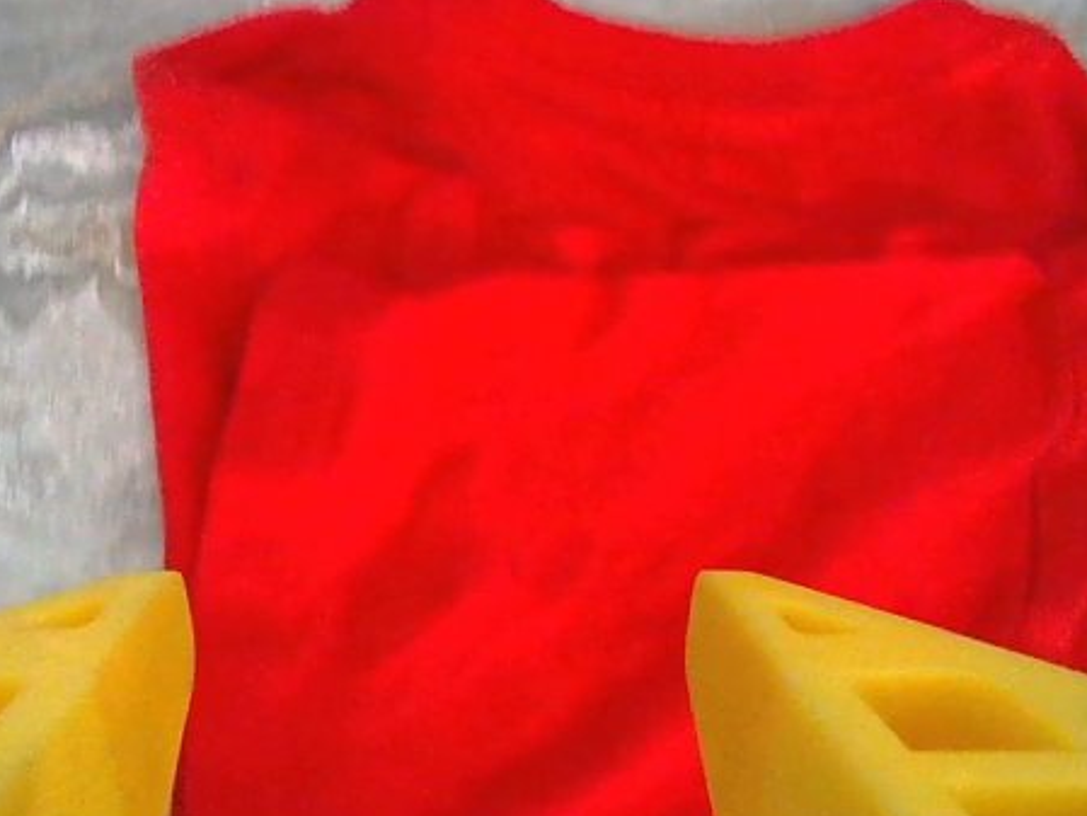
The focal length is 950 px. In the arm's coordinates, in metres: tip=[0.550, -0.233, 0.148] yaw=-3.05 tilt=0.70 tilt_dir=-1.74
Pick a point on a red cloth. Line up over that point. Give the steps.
Red cloth: at (608, 410)
Where the gripper would land: (329, 549)
Gap right in the picture ≈ 0.062 m
Gap up in the picture ≈ 0.030 m
Picture right, in the arm's axes = (cos(yaw), sin(yaw)) = (cos(-3.05), sin(-3.05)) = (-0.996, -0.091)
Picture up, in the arm's axes = (-sin(yaw), cos(yaw)) = (0.091, -0.996)
Move = gap right × picture right + gap up × picture up = 0.062 × (-0.996, -0.091) + 0.030 × (0.091, -0.996) = (-0.059, -0.036) m
Goal = tip + move = (0.550, -0.233) + (-0.059, -0.036) = (0.491, -0.269) m
Distance to move = √((-0.059)² + (-0.036)²) = 0.069 m
Lined up before moving (within 0.02 m)? 0.069 ≥ 0.02, so no
